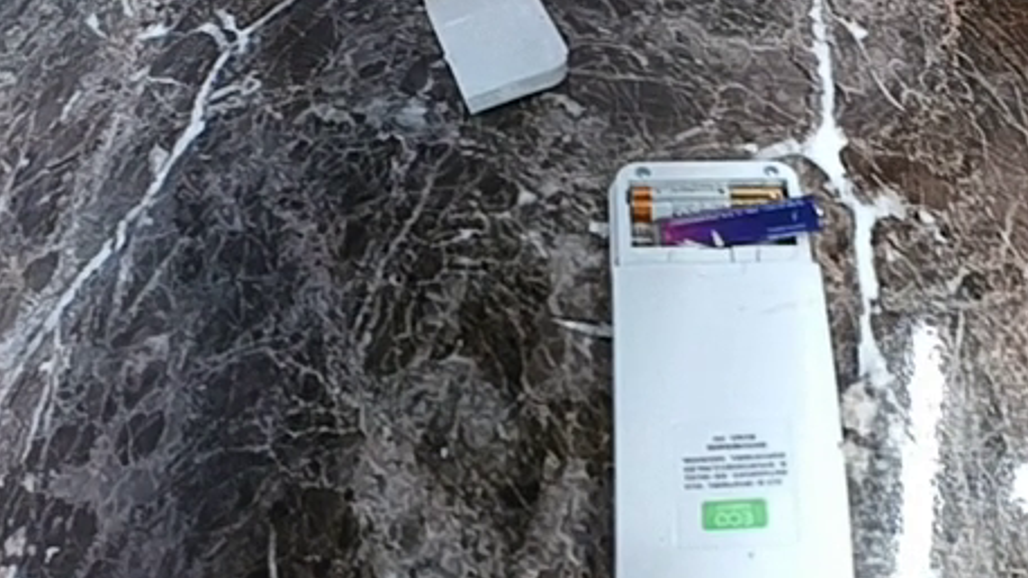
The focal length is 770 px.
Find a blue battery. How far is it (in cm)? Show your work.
Pixel: (752, 226)
Edges: (662, 238), (820, 215)
Span in pixels = √((820 - 662)² + (238 - 215)²) = 160 px
Real span ≈ 4.2 cm
Depth = focal length × real span / span in pixels = 770 × 4.2 / 160 = 20.2 cm
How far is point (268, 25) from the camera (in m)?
0.271
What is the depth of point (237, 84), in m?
0.258
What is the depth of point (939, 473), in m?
0.184
